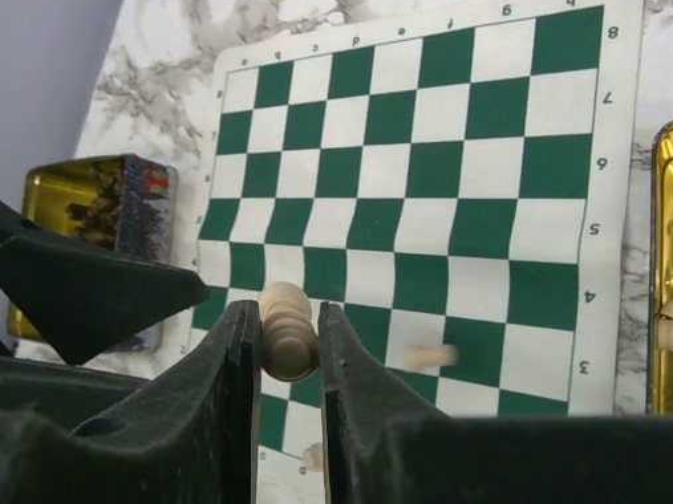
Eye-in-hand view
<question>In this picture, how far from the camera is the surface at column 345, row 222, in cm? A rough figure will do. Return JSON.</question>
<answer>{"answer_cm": 40}</answer>
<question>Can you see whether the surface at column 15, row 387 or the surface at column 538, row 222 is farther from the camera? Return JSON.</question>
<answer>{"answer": "surface at column 538, row 222"}</answer>
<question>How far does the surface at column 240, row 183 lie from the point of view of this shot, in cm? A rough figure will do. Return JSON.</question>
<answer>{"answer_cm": 47}</answer>
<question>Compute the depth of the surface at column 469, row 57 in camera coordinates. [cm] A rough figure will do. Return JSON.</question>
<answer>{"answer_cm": 37}</answer>
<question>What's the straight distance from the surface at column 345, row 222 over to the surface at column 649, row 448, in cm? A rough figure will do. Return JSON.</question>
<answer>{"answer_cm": 37}</answer>
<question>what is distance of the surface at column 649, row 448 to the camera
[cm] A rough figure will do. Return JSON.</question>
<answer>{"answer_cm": 3}</answer>
